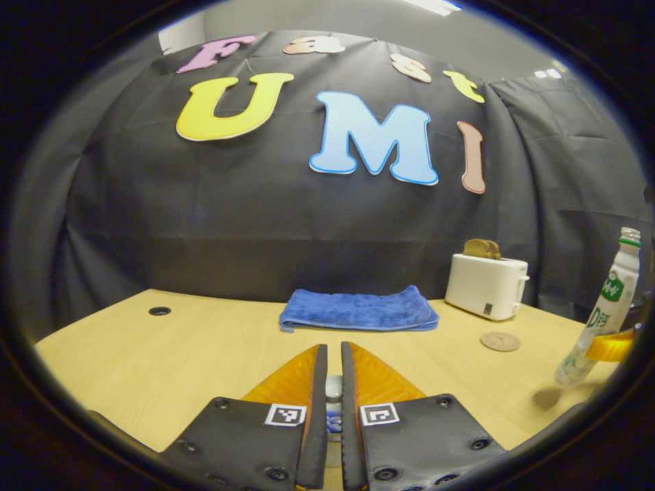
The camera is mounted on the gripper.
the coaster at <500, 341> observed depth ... 0.30 meters.
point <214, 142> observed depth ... 0.48 meters.
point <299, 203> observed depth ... 0.54 meters.
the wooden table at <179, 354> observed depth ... 0.25 meters.
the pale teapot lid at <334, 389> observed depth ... 0.08 meters.
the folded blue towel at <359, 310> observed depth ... 0.47 meters.
